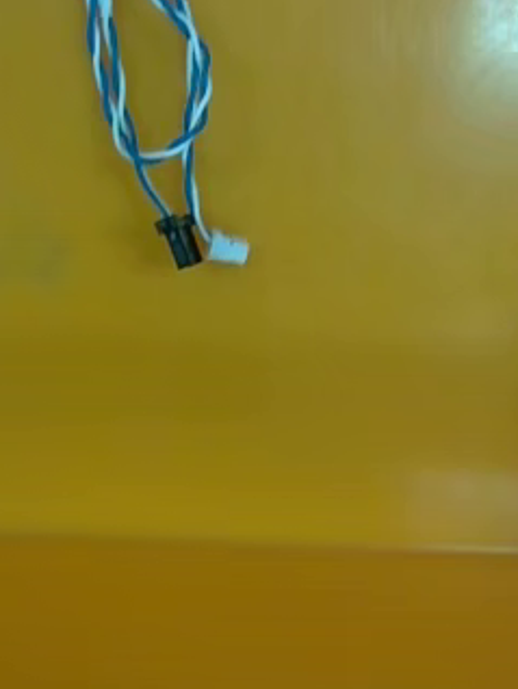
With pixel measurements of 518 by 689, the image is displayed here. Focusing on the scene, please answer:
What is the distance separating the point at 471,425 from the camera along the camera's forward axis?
0.670ft

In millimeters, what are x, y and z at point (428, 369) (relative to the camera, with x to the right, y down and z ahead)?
(38, 6, 200)

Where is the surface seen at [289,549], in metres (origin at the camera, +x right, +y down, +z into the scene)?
(0.007, 0.049, 0.204)

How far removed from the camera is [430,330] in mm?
198

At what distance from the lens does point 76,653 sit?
15.3 centimetres

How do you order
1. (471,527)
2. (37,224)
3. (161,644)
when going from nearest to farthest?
(161,644)
(37,224)
(471,527)

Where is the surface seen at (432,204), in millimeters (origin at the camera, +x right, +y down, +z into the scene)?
(36, -29, 192)

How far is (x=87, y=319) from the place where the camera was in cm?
18.6

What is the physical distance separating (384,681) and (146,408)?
0.078 metres

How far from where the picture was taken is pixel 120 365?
0.621 feet

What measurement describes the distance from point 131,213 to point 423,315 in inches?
2.68

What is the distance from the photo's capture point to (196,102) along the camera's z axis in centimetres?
18.0

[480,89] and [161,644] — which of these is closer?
[161,644]

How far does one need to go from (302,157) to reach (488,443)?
79 millimetres

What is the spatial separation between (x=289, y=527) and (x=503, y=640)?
0.054 meters

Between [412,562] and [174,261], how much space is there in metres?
0.092

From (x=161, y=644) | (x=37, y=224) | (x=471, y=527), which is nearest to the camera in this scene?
(x=161, y=644)

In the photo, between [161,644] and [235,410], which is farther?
[235,410]

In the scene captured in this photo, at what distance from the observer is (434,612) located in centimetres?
18.4

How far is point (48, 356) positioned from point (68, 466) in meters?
0.026

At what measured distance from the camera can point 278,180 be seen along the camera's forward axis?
0.187 meters

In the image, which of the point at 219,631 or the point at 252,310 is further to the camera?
the point at 252,310

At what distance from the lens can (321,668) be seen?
0.158 metres
